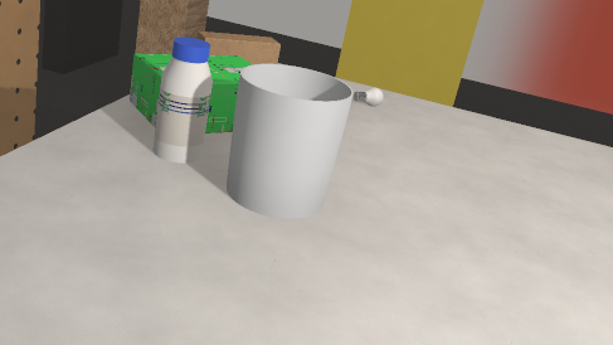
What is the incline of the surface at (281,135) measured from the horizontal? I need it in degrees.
88 deg
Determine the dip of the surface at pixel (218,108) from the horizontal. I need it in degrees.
90 deg
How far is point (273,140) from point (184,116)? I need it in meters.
0.101 m
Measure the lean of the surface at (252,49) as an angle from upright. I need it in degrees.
0 deg
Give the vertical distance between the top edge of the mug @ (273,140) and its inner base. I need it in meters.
0.089 m
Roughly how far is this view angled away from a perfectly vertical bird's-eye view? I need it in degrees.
66 deg
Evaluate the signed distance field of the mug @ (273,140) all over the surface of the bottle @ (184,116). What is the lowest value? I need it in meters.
0.036 m
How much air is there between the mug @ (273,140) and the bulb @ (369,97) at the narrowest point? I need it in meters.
0.225 m
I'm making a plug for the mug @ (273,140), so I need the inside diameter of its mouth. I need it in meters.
0.083 m
